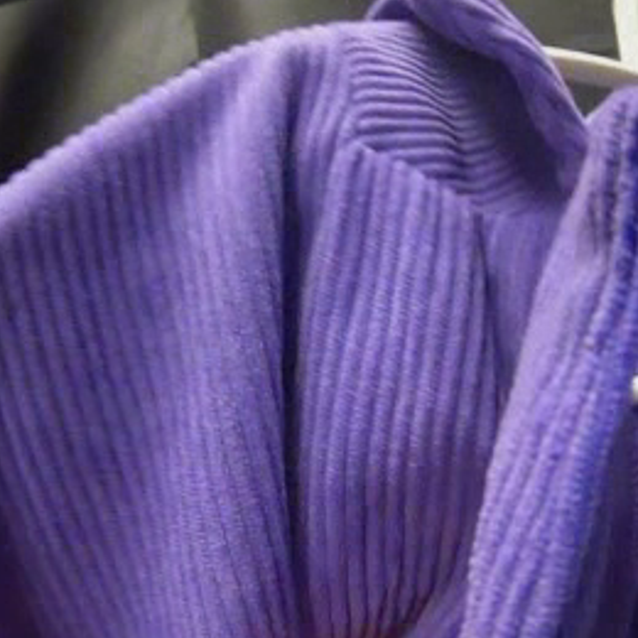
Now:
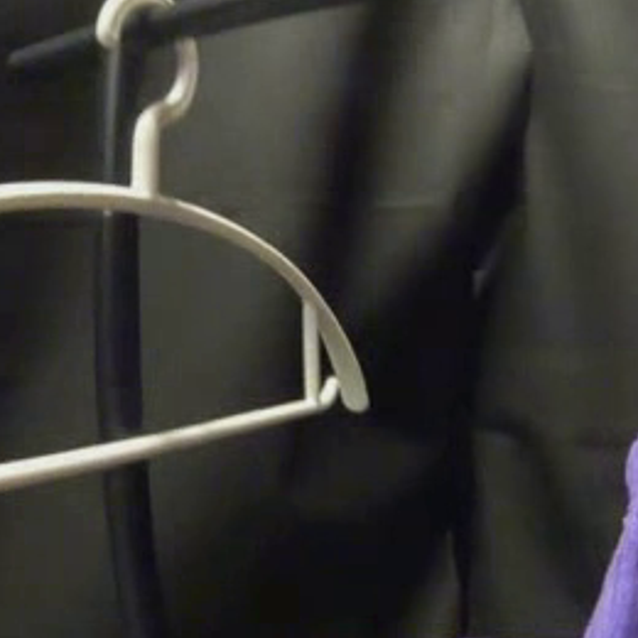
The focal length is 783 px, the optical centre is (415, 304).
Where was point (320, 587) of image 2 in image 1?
out of view
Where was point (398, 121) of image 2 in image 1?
[53, 134]
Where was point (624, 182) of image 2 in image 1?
hidden
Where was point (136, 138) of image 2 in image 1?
out of view
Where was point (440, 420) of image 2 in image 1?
hidden
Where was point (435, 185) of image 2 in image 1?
hidden
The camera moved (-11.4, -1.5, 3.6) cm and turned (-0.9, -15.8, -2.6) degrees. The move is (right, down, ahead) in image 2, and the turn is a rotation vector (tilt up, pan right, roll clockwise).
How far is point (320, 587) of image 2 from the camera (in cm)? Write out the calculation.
Match in image 1: out of view, so can't triangulate
Estimated depth ≈ 54.3 cm
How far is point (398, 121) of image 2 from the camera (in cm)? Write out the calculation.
Match in image 1: (53, 134)
Lens distortion: too large to triangulate
Estimated depth ≈ 64.5 cm
